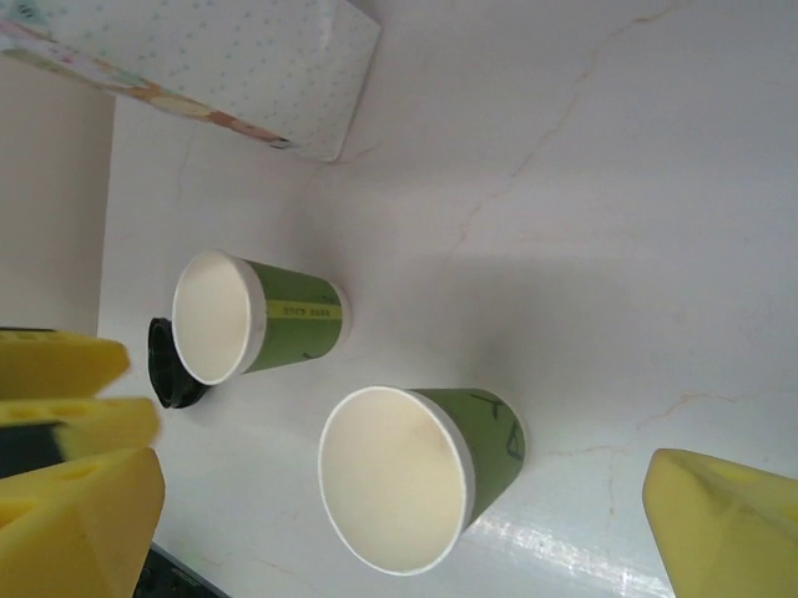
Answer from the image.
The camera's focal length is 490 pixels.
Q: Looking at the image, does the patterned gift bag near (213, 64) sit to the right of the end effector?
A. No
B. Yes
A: A.
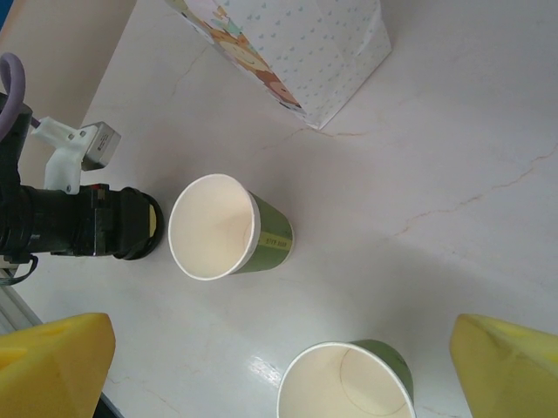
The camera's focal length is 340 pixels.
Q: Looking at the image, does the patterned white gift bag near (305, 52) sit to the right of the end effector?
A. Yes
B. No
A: A.
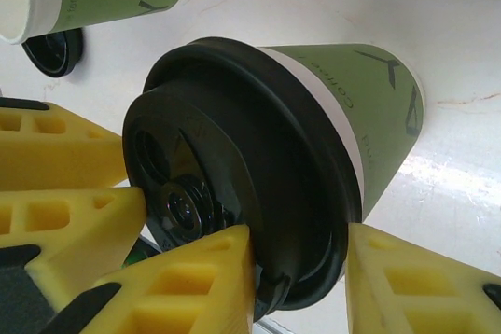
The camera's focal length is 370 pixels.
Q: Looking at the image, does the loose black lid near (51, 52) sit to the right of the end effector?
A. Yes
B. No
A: B.
